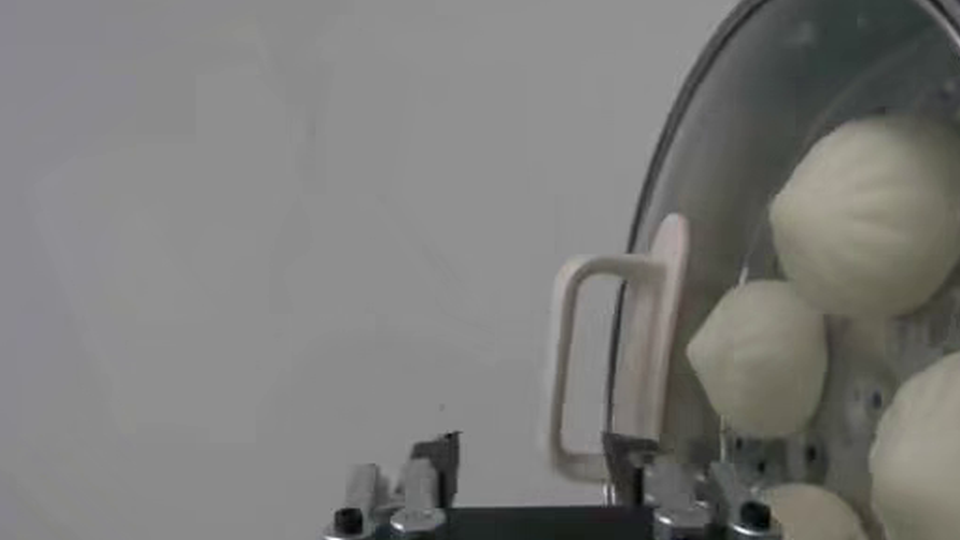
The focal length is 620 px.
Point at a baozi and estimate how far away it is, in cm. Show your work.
Position in the image: (875, 197)
Opposite edges: (858, 316), (880, 116)
Size in the image = sqrt((880 - 858)^2 + (316 - 116)^2) = 201 px
Real size: about 7.3 cm
Distance from the camera = focal length * real size / size in the image = 620 * 7.3 / 201 = 22.5 cm
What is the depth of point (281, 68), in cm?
51.5
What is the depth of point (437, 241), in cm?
53.1
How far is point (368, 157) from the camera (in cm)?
52.2
